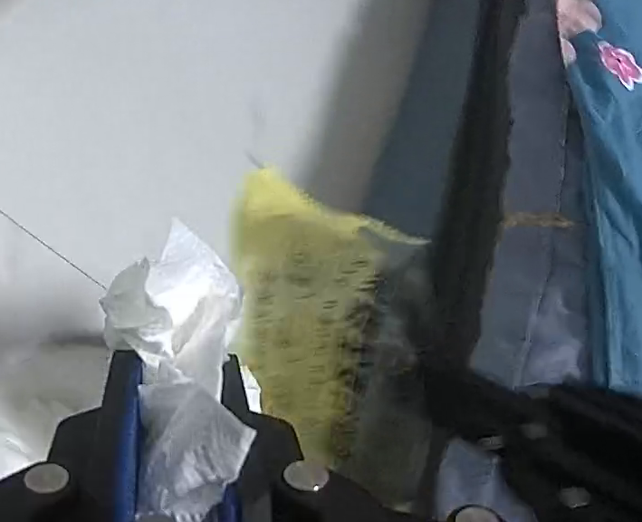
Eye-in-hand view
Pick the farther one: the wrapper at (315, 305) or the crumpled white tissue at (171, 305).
The wrapper is further away.

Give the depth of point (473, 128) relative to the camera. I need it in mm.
The depth is 604 mm.

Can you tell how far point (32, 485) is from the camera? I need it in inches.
That's 2.6 in.

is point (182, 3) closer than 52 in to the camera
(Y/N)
Y

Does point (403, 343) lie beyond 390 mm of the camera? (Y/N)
N

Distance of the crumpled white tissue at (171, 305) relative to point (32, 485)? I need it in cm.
About 4.5 cm, straight-line.

